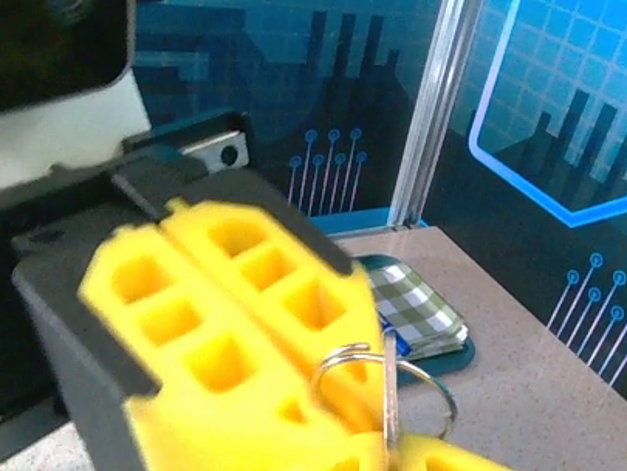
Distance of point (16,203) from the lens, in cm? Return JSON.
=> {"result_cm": 12.4}
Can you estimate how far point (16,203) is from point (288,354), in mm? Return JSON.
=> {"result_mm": 62}
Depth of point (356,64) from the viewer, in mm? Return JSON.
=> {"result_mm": 834}
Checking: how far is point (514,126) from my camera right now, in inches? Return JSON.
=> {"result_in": 31.5}
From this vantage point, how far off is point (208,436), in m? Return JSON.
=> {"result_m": 0.093}
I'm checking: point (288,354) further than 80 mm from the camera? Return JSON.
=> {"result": true}
